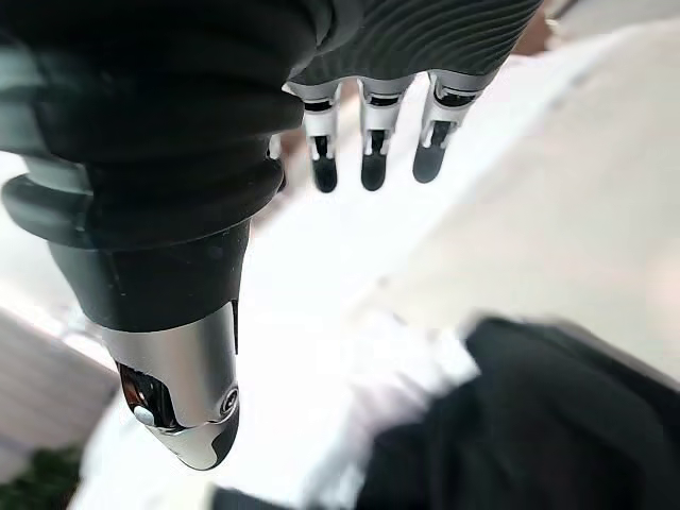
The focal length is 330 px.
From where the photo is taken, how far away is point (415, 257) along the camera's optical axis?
1.517ft

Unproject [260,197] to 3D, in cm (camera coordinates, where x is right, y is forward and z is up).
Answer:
(-1.3, 6.8, 1.5)

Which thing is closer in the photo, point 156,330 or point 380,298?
point 156,330

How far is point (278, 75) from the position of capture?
0.199ft

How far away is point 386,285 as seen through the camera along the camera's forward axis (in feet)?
1.517

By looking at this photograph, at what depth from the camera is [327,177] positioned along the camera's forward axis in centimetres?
17.5

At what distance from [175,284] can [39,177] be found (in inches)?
1.03

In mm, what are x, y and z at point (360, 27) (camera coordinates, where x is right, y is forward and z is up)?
(8, 74, 54)

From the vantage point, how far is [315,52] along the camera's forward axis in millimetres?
69

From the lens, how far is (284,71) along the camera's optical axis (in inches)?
2.42

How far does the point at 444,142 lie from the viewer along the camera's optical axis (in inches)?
5.99

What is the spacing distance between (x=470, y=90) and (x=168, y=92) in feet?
0.341

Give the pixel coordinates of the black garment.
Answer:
(531, 424)

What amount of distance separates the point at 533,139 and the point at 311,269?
401mm

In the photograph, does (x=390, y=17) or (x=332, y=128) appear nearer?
(x=390, y=17)

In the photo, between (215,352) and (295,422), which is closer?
(215,352)

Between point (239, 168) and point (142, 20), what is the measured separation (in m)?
0.024

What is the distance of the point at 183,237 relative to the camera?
0.188 feet
